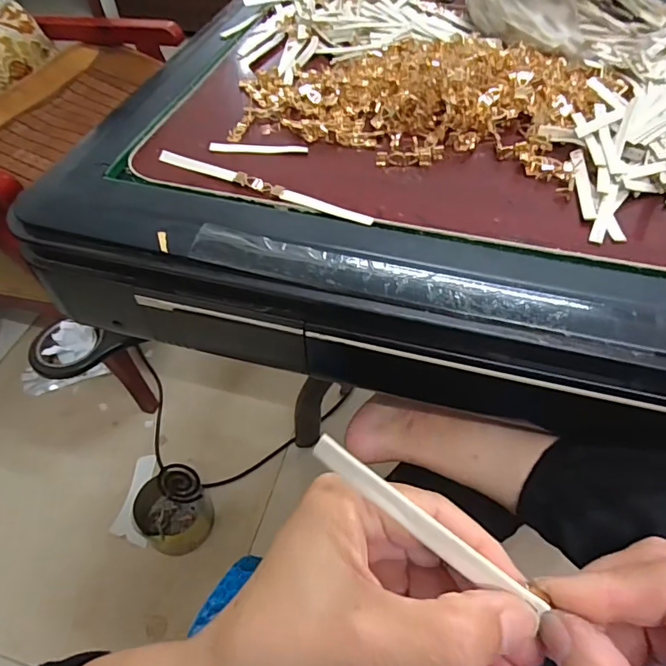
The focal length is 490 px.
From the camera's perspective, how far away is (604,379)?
0.370 metres

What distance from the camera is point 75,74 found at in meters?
1.050

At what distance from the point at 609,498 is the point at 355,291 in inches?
10.84

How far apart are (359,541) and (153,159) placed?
16.44 inches

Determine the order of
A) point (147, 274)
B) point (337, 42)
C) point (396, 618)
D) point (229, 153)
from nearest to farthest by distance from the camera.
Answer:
1. point (396, 618)
2. point (147, 274)
3. point (229, 153)
4. point (337, 42)

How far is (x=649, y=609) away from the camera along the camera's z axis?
0.146m

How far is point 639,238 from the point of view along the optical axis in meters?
0.396

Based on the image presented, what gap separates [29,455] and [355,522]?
3.833 feet

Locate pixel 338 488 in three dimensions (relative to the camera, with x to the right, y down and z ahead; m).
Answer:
(0.002, 0.060, 0.188)

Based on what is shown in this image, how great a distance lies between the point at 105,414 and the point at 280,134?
0.874 m

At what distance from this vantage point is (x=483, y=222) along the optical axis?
409 mm

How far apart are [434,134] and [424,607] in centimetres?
44.2

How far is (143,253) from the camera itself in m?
0.410

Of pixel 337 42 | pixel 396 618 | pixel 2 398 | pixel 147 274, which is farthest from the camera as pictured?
pixel 2 398

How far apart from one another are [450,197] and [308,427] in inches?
26.54

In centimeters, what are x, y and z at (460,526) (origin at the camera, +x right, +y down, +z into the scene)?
(4.7, 7.1, 18.0)

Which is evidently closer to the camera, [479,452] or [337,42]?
[479,452]

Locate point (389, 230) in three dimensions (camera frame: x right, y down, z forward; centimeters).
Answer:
(4.7, -8.5, 40.6)

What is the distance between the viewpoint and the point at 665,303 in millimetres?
357

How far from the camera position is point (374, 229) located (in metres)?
0.405

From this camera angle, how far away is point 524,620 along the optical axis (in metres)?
0.157

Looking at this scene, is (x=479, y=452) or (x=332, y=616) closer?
(x=332, y=616)

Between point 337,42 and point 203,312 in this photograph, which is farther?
point 337,42
